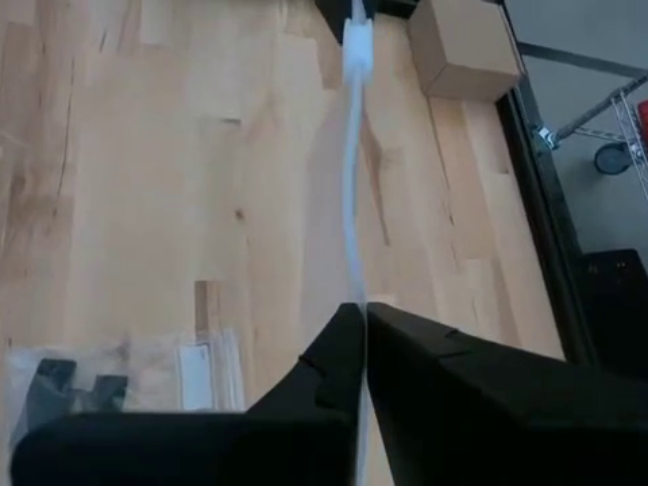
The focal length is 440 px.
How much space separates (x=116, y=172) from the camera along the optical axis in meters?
0.353

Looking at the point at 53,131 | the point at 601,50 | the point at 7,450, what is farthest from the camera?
the point at 601,50

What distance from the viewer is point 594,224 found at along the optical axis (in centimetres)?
159.2

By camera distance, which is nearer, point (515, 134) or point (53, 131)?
point (53, 131)

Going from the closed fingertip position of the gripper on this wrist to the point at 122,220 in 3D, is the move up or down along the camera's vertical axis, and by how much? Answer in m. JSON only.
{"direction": "up", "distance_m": 0.037}

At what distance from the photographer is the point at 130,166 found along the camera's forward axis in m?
0.359

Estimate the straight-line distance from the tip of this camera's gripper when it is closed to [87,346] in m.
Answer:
0.268

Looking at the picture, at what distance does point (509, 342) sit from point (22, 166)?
1.478ft

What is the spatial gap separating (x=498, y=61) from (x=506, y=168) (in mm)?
119

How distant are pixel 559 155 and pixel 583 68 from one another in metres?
0.576

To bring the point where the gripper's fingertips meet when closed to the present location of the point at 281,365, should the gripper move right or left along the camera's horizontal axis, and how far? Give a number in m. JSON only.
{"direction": "left", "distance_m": 0.043}

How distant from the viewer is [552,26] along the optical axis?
1986 millimetres

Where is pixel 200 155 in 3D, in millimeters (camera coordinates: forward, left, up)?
(383, 109, 76)

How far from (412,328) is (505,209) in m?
0.444

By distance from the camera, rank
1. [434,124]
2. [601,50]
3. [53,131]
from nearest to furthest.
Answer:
[53,131] → [434,124] → [601,50]

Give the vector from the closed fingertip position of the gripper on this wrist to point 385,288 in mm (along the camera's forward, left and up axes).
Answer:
(290, -47, -22)

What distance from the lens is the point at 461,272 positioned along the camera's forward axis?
435mm

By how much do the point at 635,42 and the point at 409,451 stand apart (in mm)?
2797

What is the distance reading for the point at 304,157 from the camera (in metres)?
0.419

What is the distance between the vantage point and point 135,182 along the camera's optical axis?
0.356 meters

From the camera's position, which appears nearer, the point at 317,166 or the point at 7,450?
the point at 7,450

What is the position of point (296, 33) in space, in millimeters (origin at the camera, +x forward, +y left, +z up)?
(471, 30, 226)

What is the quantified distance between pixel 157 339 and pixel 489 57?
1.462 feet

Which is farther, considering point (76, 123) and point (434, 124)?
point (434, 124)

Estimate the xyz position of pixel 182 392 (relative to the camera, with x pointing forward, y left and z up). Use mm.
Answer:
(314, 102, -108)

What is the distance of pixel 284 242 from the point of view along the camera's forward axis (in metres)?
0.382

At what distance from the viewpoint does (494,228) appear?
469mm
